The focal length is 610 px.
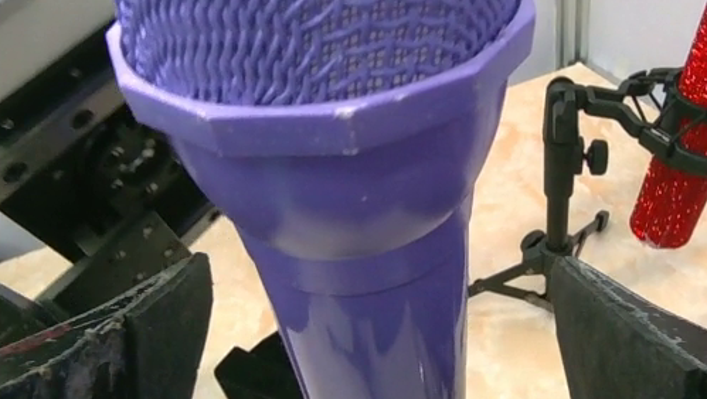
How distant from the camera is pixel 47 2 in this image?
12.0 cm

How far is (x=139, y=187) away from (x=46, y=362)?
0.12m

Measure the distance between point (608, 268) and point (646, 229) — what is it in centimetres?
11.0

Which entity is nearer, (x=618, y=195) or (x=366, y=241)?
(x=366, y=241)

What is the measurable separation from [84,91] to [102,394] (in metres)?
0.09

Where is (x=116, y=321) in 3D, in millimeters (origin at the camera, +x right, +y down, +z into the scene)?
(-39, 20, 104)

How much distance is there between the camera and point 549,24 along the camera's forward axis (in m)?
0.76

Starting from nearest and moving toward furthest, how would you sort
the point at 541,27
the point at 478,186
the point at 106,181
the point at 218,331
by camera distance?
the point at 106,181, the point at 218,331, the point at 478,186, the point at 541,27

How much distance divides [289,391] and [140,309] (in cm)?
7.8

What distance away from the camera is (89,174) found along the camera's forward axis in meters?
0.18

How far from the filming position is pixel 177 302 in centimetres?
12.8

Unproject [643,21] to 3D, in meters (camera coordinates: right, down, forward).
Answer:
(0.323, -0.198, 0.652)

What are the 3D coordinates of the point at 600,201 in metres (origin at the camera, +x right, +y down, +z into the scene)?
(0.225, 0.002, 0.542)

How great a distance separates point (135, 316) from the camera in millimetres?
108

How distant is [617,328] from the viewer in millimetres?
106

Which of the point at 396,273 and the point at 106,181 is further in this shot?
the point at 106,181

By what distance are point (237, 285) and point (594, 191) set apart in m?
0.34

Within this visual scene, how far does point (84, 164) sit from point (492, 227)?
41.8 centimetres

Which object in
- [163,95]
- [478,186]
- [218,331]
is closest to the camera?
[163,95]

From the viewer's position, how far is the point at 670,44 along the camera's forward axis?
24.64 inches

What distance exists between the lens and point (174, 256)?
20.5 cm

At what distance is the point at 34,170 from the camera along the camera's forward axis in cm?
15.6

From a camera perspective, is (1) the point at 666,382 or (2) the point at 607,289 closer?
(1) the point at 666,382
